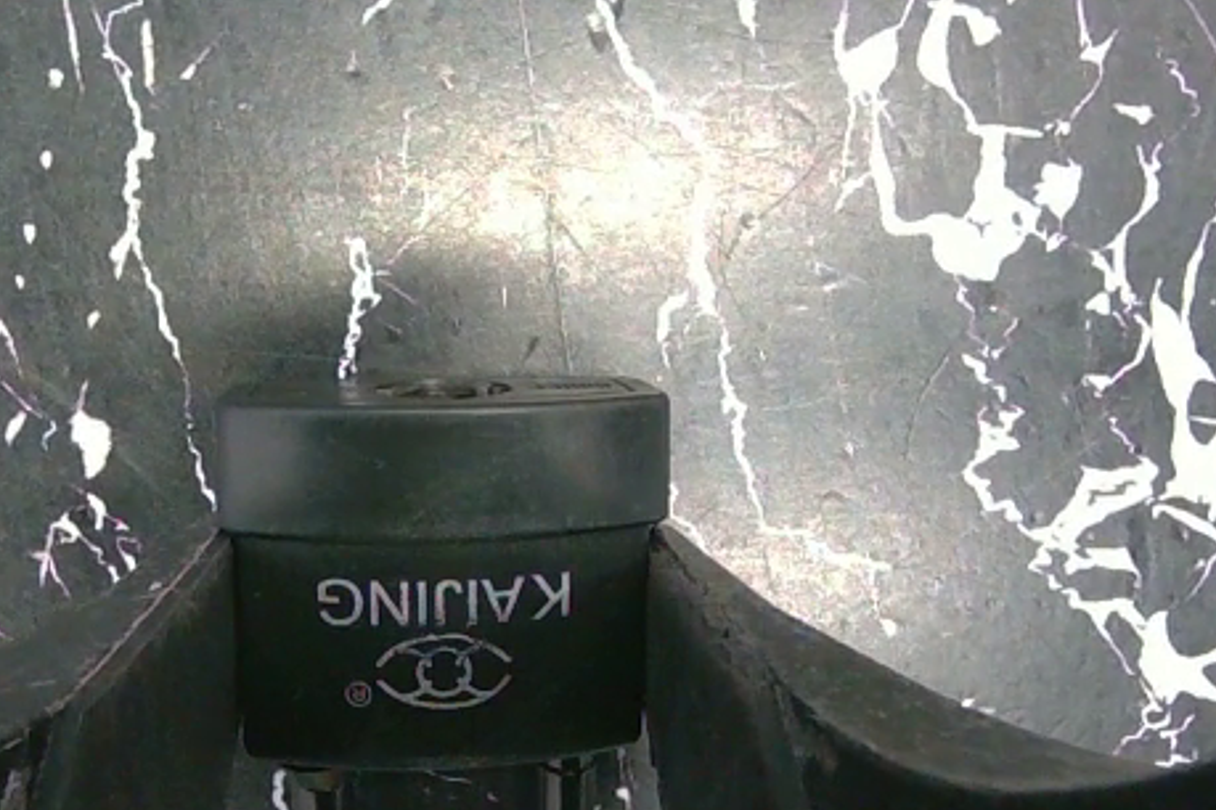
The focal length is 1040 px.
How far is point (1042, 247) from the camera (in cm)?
15.2
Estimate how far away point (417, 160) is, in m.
0.147
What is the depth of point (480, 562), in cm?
12.5
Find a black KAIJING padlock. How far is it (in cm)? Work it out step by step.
Pixel: (438, 536)
Edge pixels: (239, 682), (642, 682)
Size in the image = 642 - 239 = 403 px
Real size ≈ 5.1 cm
Distance = focal length · real size / size in the image = 1040 · 5.1 / 403 = 13.2 cm
